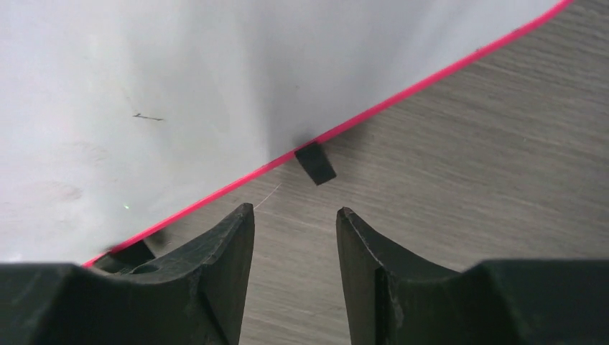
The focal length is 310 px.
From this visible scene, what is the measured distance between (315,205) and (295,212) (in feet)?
0.048

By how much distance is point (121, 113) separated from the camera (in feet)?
0.647

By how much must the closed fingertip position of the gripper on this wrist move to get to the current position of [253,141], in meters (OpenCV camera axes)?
(-0.027, -0.040, 0.049)

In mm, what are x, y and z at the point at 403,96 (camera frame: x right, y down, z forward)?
(62, -48, 186)

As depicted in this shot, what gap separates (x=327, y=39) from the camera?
17.8cm

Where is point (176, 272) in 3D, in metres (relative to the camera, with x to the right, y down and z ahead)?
(-0.029, 0.023, 0.073)

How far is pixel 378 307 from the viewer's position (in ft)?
0.243

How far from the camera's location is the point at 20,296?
3.3cm

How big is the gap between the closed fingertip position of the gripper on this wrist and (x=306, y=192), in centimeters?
5.9

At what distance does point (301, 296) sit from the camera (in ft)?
0.764

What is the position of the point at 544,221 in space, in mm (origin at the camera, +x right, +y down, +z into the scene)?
(162, 30, 205)

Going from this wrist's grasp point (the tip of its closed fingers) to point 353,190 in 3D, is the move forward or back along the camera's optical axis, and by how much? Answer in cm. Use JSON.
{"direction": "forward", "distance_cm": 5.6}

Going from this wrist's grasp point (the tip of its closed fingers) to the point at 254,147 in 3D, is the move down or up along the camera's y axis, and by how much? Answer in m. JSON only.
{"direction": "up", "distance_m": 0.036}

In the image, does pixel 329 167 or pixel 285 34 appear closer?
pixel 285 34

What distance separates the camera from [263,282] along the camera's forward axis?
23.1 centimetres

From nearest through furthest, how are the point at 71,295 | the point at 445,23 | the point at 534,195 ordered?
the point at 71,295 < the point at 445,23 < the point at 534,195

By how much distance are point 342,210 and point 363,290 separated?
0.056 m

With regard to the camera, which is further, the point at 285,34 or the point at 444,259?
the point at 444,259

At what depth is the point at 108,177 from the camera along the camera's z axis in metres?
0.211

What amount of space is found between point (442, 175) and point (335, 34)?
0.110m

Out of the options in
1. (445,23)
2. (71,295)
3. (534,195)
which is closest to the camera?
(71,295)

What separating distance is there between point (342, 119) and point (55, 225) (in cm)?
22.0

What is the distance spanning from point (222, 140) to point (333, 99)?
0.074 metres

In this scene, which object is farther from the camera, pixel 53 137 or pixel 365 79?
pixel 53 137

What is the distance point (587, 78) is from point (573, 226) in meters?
0.095

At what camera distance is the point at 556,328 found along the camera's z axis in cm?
3.1

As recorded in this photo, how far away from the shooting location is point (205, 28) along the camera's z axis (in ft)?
0.587
